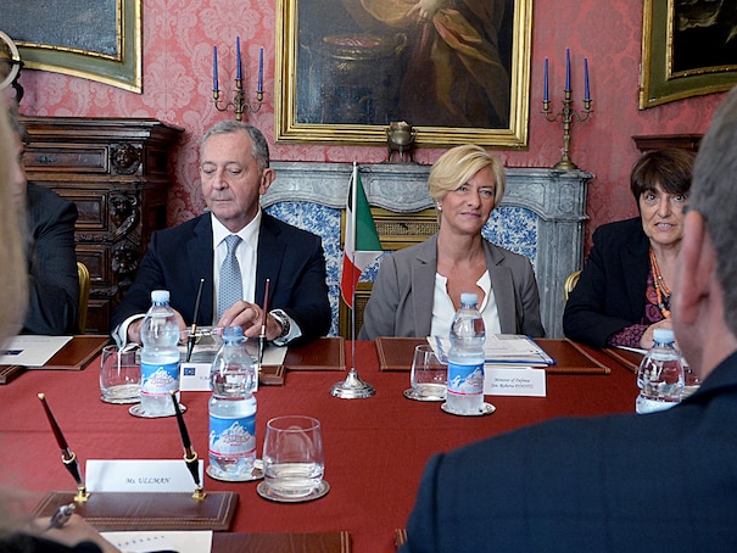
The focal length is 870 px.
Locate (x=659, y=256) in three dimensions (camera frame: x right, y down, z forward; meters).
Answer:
(1.11, -0.08, 3.28)

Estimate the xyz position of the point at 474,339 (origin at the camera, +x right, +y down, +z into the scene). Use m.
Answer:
(0.28, 0.17, 2.29)

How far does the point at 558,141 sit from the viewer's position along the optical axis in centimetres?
559

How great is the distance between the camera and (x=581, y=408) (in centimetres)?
215

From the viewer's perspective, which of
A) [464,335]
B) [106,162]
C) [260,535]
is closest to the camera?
[260,535]

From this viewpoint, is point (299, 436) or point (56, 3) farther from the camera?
point (56, 3)

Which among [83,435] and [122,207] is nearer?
[83,435]

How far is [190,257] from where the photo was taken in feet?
11.1

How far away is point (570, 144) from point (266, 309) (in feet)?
11.6

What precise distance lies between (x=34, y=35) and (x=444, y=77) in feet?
8.15

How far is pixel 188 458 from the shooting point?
5.14 ft

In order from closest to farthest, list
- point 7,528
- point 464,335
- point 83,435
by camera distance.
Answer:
point 7,528
point 83,435
point 464,335

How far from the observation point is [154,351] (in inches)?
83.2

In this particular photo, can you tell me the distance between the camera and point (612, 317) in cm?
325

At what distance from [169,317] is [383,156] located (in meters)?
3.19

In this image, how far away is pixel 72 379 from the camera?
236 cm

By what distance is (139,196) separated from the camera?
15.7ft

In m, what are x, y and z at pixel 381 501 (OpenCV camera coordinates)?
(0.02, 0.40, 1.54)

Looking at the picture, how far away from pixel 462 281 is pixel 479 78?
7.93ft

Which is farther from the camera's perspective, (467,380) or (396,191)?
(396,191)

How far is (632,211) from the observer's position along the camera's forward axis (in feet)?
18.8

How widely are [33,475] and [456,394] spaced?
945mm

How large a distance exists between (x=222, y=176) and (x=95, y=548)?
271cm
